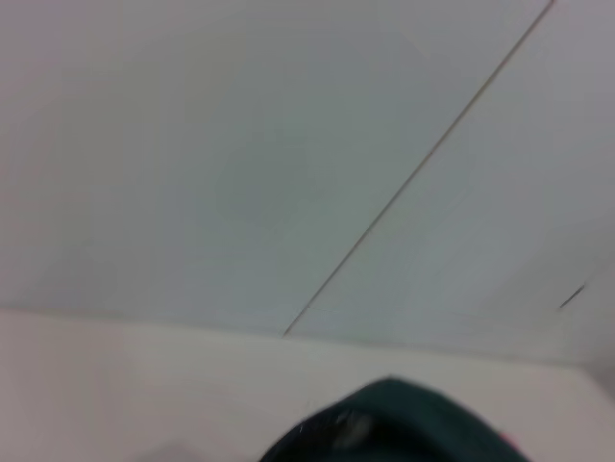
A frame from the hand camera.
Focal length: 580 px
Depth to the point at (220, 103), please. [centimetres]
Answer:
35.1
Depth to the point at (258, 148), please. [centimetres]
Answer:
38.4
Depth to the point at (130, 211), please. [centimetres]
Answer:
38.2
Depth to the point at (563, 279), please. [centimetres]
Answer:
68.3
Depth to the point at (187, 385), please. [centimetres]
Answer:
43.1
